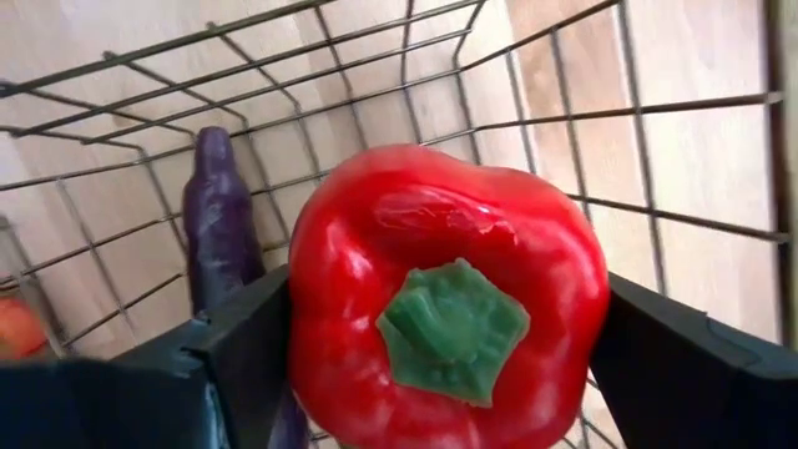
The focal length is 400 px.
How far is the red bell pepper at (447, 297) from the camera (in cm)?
8.3
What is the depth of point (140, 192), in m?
0.192
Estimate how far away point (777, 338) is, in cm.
23.1
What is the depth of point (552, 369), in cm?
8.2
